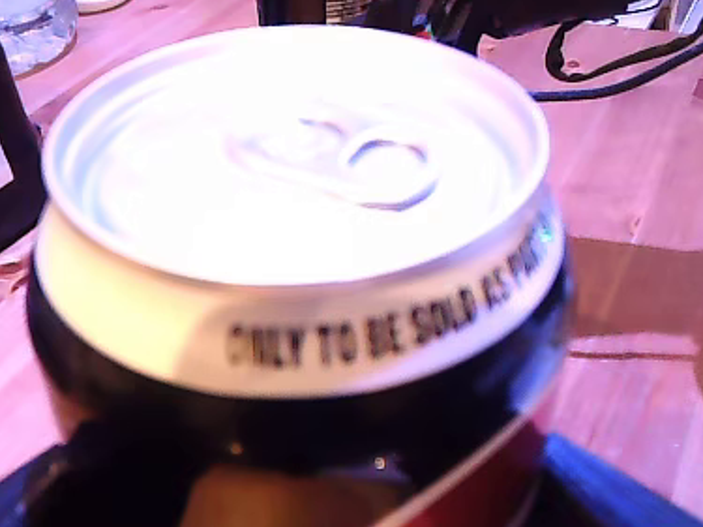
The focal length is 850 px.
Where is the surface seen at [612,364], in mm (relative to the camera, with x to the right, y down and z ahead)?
(114, 45, 386)

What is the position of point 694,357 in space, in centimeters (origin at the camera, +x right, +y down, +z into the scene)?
(14.9, 4.1, 38.9)

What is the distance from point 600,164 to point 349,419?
46.3 centimetres

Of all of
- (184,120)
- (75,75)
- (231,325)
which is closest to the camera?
(231,325)

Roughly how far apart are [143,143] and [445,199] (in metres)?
0.035

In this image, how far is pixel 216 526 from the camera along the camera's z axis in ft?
0.287

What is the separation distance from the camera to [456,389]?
0.084 meters

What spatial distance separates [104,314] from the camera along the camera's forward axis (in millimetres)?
83

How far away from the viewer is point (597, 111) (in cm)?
56.3

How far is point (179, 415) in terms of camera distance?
8.1 centimetres

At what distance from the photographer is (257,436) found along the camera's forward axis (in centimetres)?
8.0

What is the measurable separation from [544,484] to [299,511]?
1.71 inches

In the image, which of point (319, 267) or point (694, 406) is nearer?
point (319, 267)

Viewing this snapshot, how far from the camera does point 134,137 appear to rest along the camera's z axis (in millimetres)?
95

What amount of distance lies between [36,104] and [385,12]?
1.229 feet

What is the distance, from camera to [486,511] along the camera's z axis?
0.096m

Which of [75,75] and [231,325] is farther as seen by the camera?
[75,75]

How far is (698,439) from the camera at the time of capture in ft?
1.156

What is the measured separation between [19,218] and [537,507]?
41.6 centimetres

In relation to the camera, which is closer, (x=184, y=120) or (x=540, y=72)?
(x=184, y=120)

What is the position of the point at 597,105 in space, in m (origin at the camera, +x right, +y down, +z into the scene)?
(0.159, -0.102, 0.570)

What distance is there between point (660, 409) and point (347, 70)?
301 mm

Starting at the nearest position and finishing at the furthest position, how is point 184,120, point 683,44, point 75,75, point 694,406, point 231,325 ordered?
1. point 231,325
2. point 184,120
3. point 694,406
4. point 683,44
5. point 75,75
